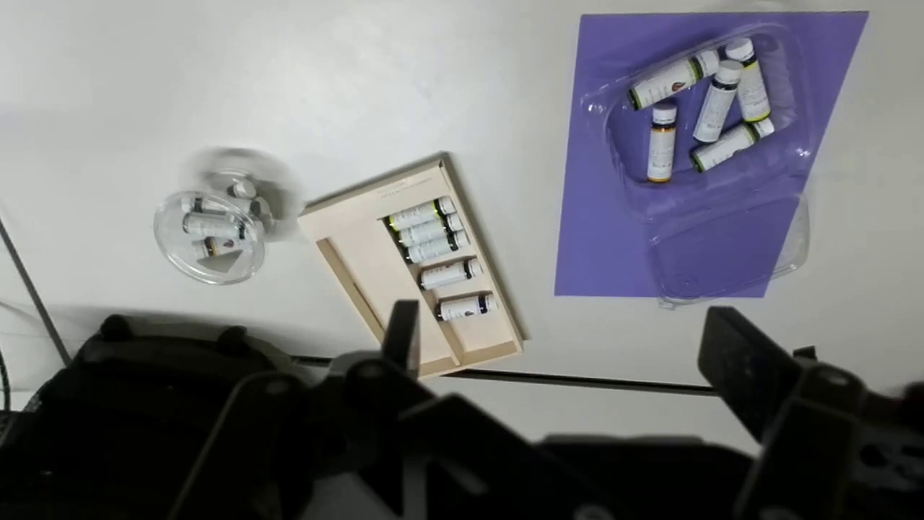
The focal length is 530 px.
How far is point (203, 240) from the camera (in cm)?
60.6
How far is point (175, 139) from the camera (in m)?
0.582
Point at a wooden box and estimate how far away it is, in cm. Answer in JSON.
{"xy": [379, 267], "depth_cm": 66.3}
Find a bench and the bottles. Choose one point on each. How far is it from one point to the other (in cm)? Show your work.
Bench: pixel (462, 86), depth ≈ 53.8 cm
Bottles: pixel (717, 107), depth ≈ 50.5 cm
Gap across the image ≈ 24.6 cm
Depth gap = 53.8 − 50.5 = 3.3 cm
Straight-line distance = √(gap across the image² + depth gap²) = √(24.6² + 3.3²) = 24.8 cm
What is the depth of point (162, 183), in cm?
61.5
